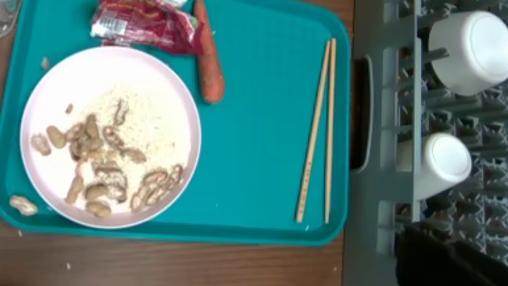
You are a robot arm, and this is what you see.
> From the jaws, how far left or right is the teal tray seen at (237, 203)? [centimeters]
4.7 cm right
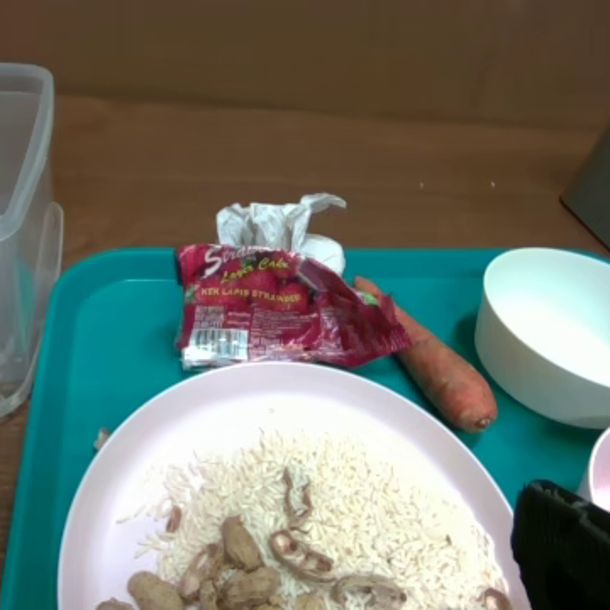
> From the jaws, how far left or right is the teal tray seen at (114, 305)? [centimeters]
8.5 cm left
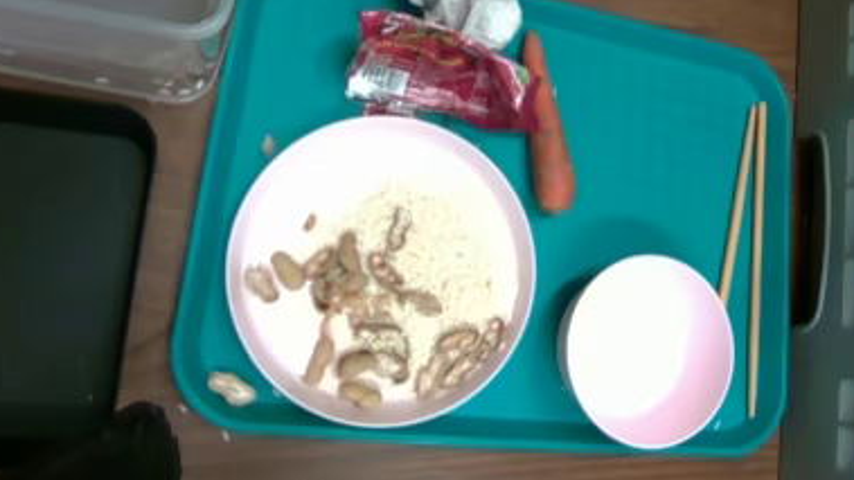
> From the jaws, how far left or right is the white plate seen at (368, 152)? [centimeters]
10.0 cm left
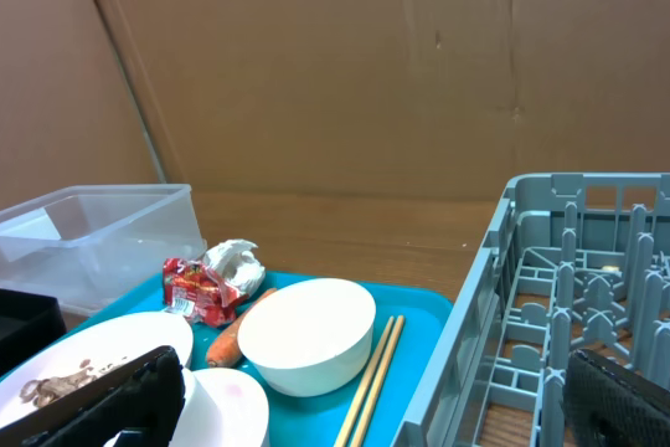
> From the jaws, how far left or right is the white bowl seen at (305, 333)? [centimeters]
5.9 cm left
